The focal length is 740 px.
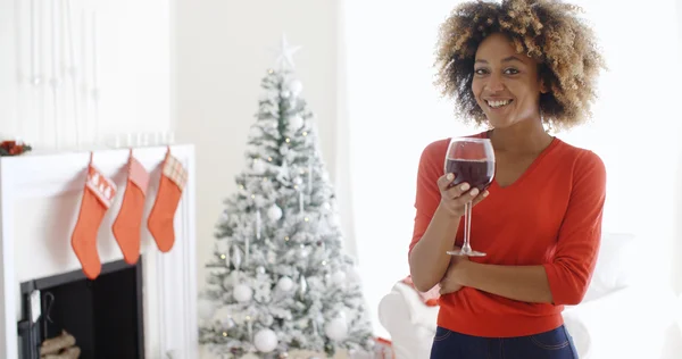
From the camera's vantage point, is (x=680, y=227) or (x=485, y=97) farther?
(x=680, y=227)

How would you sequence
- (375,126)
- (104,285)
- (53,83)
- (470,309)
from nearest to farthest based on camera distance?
(470,309), (53,83), (104,285), (375,126)

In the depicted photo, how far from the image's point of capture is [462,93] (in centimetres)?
168

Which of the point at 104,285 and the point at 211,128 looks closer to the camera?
the point at 104,285

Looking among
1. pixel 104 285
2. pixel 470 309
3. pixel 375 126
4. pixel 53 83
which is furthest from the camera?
pixel 375 126

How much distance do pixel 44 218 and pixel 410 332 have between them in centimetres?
157

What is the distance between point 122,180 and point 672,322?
104 inches

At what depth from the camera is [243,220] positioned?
3.48m

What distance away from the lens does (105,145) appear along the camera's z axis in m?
3.20

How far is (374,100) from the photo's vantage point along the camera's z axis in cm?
432

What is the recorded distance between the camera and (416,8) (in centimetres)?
412

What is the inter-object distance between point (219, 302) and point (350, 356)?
0.70 meters

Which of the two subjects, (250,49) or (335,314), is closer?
(335,314)

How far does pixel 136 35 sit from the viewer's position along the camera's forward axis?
345 centimetres

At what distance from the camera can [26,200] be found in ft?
8.99

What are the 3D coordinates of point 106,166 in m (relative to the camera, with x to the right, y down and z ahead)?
(-0.96, -0.05, 3.05)

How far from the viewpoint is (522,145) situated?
4.98 ft

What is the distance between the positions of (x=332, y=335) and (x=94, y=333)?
3.68 ft

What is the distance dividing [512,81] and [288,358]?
9.23ft

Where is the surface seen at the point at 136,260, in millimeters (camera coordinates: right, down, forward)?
(-907, 361, 3309)

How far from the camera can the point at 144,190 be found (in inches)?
125

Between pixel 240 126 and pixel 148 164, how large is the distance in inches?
52.8

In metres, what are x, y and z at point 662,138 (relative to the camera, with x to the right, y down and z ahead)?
(1.55, -0.20, 3.59)
